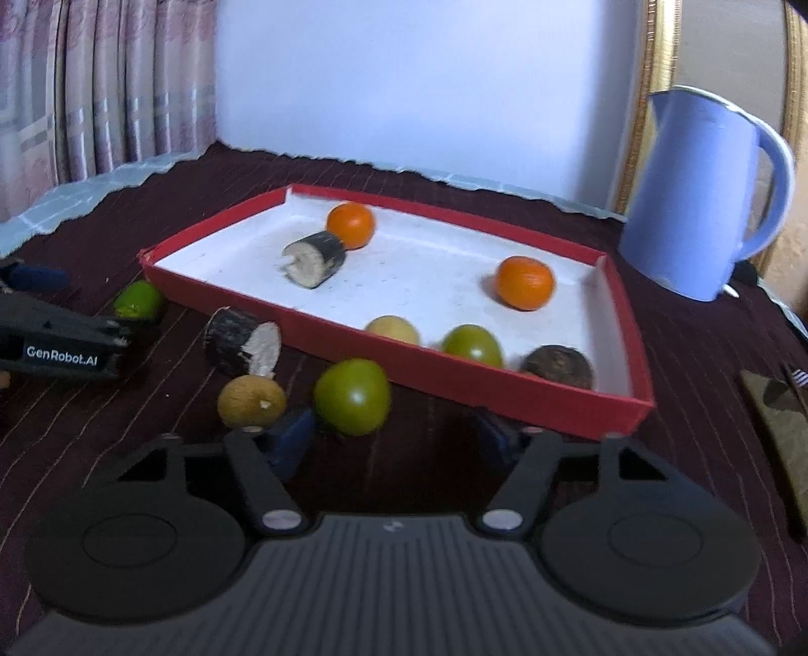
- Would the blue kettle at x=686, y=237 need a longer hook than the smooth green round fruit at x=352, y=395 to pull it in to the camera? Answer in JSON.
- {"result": "yes"}
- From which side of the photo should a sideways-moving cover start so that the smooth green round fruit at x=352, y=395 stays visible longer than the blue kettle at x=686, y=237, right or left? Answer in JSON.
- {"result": "right"}
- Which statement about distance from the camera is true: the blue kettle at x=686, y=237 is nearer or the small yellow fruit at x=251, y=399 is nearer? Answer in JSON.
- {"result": "the small yellow fruit is nearer"}
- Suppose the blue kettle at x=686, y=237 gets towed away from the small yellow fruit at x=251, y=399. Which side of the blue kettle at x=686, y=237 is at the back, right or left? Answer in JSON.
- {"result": "left"}
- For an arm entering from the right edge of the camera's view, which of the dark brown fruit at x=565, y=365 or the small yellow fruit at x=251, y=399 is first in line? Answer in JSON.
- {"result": "the dark brown fruit"}
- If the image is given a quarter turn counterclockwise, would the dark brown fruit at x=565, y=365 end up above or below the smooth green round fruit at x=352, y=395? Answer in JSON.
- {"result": "above"}
